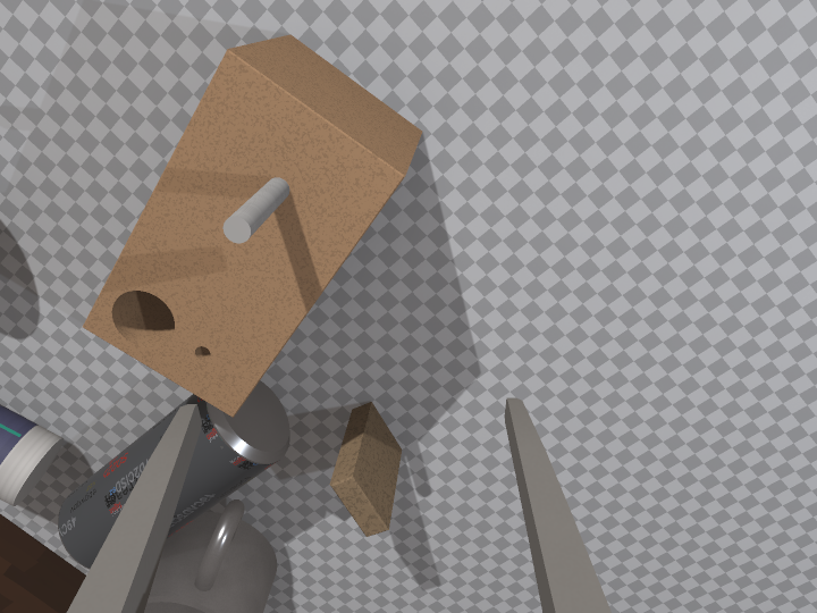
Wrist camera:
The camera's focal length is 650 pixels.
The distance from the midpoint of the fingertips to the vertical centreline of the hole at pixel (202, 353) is 8.6 centimeters.
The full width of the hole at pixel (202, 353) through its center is 0.6 centimeters.
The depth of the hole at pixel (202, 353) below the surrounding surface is 0.5 centimeters.
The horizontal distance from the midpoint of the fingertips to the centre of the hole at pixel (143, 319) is 10.1 centimeters.
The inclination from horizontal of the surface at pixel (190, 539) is 89°.
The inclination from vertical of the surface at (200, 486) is 77°.
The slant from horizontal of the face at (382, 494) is 90°.
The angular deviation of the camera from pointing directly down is 26°.
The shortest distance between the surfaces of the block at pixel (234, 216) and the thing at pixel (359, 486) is 5.8 centimeters.
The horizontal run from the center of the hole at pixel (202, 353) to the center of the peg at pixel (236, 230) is 7.5 centimeters.
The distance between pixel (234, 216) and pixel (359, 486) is 15.9 centimeters.
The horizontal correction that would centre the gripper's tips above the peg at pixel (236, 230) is 4.8 centimeters.
